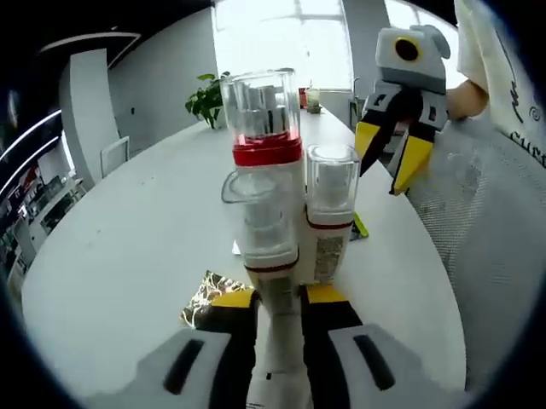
The picture puts the gold-black foil sachet at (205, 294) at a depth of 0.152 m.
The surface at (403, 195) lies at roughly 0.245 m from the camera.
Measured from the camera, the closer of the surface at (150, 135) and the white round tabletop at (128, 247) is the white round tabletop at (128, 247).
Between the surface at (173, 112) and the surface at (168, 230), the one that lies farther from the camera is the surface at (173, 112).
The camera sees the surface at (180, 109) at a depth of 2.134 m.
